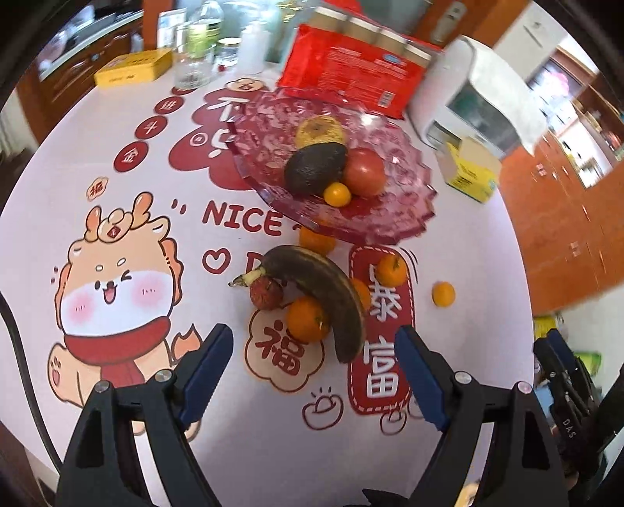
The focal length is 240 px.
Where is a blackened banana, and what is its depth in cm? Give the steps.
Position in the image: (312, 272)
Endpoints: (262, 260), (365, 332)
Apparent span = √((365 - 262)² + (332 - 260)²) = 126 px
Actual span ≈ 11.7 cm
Distance = focal length × actual span / apparent span = 240 × 11.7 / 126 = 22.3 cm
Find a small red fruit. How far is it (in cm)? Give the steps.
Position in the image: (265, 291)
Endpoints: (266, 276), (266, 310)
Apparent span = 310 - 276 = 34 px
Actual span ≈ 3.2 cm
Distance = focal length × actual span / apparent span = 240 × 3.2 / 34 = 22.6 cm
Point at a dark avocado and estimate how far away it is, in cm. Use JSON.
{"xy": [315, 166], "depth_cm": 24.5}
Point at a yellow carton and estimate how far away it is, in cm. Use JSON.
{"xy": [471, 169], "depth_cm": 39.2}
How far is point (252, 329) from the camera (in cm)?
22.5
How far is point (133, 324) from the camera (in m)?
0.187
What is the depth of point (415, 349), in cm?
9.0
